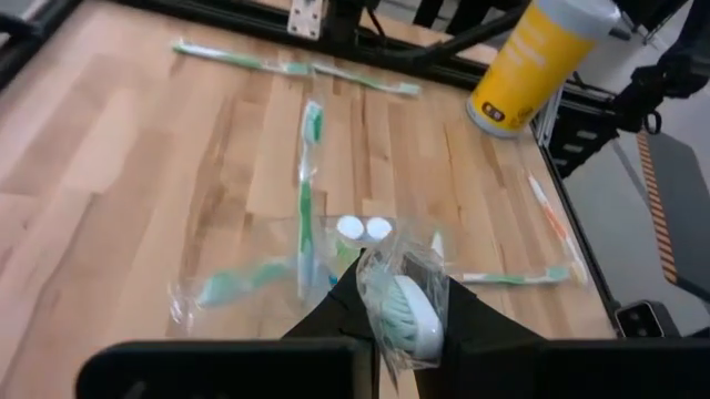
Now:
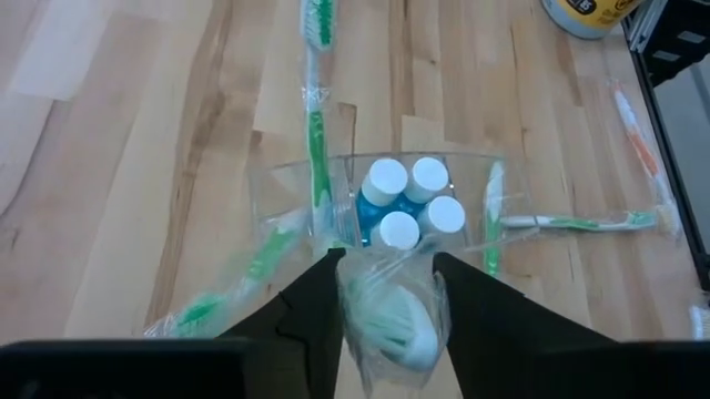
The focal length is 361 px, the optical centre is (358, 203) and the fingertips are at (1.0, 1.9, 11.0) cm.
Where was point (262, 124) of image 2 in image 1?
[253, 207]
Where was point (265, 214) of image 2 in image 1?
[260, 259]
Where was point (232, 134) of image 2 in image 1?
[230, 215]
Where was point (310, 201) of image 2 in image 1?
[296, 247]
